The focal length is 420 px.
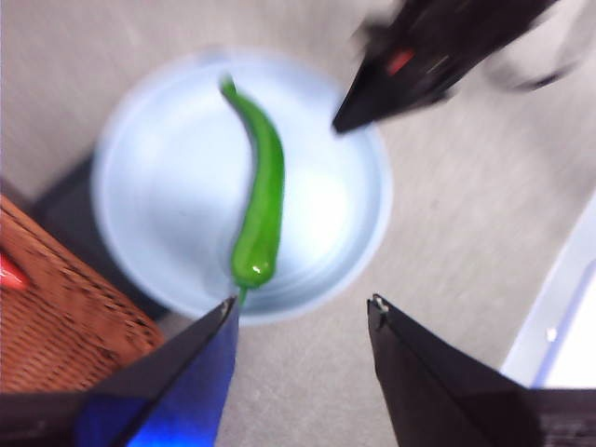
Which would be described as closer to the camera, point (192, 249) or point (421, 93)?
point (421, 93)

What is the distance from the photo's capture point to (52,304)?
0.35 m

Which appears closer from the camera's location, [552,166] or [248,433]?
[248,433]

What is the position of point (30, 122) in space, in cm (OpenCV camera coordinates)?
(-27.5, -10.2, 42.5)

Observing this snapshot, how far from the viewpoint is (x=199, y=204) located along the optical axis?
0.39m

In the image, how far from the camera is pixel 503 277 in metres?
0.40

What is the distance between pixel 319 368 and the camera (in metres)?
0.36

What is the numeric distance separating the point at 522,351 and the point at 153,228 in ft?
1.14

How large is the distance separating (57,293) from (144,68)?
0.850 feet

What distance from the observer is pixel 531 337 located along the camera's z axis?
38.5 centimetres

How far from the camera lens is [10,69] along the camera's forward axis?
448 mm

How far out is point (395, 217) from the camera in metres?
0.42

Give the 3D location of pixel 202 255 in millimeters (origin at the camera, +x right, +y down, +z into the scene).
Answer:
(-90, 28, 372)

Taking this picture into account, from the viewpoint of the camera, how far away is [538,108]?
0.48 m

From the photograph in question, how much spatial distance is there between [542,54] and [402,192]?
10.72 inches

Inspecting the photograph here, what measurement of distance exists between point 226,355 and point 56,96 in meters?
0.44

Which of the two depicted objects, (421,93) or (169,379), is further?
(421,93)
